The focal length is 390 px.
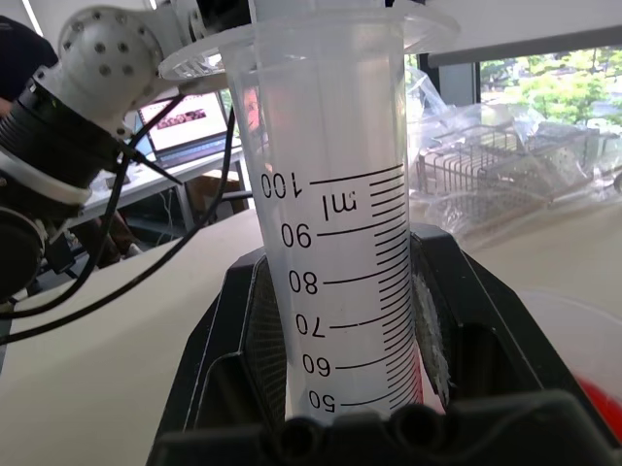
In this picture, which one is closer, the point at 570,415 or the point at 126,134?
the point at 570,415

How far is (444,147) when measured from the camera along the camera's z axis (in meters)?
0.478

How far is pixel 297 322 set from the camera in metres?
0.080

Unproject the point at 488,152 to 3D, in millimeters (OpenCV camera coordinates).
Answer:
(221, -99, 462)

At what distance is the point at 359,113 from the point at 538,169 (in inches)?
18.21

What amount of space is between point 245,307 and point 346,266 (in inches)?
0.79

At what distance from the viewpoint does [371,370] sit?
8.1 centimetres

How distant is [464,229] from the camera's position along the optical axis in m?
0.446

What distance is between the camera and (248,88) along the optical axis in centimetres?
6.9

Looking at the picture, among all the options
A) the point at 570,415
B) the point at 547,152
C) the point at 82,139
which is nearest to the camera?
the point at 570,415

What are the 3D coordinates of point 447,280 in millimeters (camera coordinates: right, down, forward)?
(25, 8, 67)

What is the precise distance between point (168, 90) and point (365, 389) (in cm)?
23.2

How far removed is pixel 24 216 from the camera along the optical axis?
8.88 inches

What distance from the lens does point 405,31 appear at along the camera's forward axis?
2.84 inches

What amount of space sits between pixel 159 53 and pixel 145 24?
0.017 meters

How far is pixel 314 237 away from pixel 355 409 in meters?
0.041

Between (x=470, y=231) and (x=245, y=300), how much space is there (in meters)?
0.426

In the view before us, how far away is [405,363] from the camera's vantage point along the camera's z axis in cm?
8.5

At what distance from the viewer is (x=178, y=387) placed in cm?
6.1

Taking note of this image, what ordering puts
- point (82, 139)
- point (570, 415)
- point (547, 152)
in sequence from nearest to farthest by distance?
point (570, 415) → point (82, 139) → point (547, 152)

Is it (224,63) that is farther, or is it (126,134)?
(126,134)

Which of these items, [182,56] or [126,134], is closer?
[182,56]

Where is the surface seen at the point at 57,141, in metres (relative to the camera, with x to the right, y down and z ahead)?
(-0.144, -0.054, 0.220)
